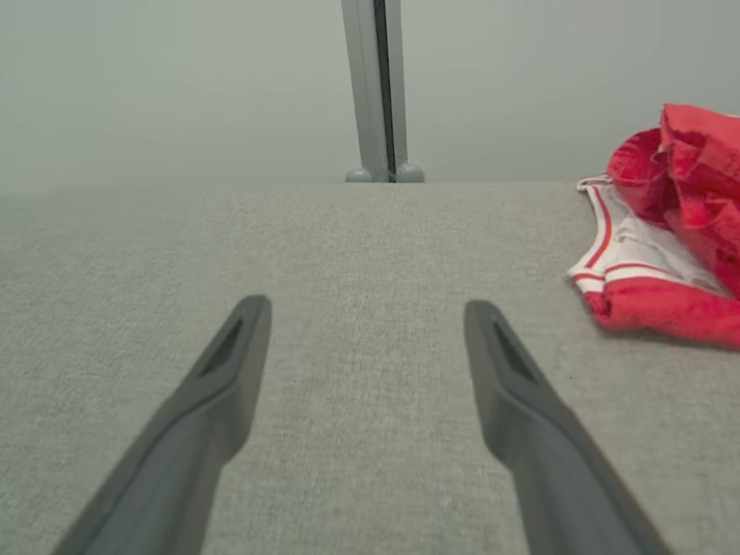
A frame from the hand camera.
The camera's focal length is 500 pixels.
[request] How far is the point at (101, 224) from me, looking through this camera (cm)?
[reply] 37.3 cm.
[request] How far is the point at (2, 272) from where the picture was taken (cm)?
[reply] Roughly 32.3 cm.
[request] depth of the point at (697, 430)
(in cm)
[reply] I'd estimate 18.1 cm.
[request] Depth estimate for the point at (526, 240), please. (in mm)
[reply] It's roughly 296 mm from the lens.
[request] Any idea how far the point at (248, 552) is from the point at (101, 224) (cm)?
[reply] The distance is about 29.8 cm.
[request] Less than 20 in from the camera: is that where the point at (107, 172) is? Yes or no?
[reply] no
